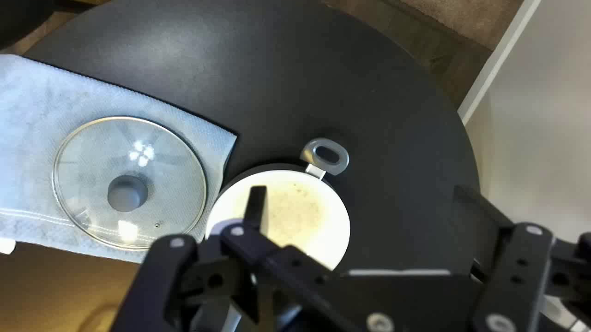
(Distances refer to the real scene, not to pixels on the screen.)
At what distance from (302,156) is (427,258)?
0.39 meters

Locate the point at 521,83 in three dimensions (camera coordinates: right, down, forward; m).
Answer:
(0.735, -0.276, 1.115)

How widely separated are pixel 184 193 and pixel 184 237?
55.4 centimetres

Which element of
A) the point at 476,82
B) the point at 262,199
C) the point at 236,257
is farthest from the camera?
the point at 476,82

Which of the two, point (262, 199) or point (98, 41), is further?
point (98, 41)

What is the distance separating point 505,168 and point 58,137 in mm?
1190

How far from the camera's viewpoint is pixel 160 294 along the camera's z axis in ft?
0.28

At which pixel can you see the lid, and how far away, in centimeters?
(97,157), 59.7 centimeters

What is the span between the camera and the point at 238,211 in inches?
24.84

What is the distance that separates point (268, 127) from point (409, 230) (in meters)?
0.38

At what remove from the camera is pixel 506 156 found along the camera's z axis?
1.09 meters

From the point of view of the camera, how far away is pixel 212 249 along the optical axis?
0.11 metres

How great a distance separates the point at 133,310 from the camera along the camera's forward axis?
81mm

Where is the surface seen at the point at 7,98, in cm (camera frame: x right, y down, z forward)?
(-46.9, -11.0, 54.9)

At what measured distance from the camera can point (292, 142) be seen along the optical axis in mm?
632

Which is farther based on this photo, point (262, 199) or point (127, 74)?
point (127, 74)

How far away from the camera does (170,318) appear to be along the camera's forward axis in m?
0.08

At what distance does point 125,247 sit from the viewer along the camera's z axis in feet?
2.15
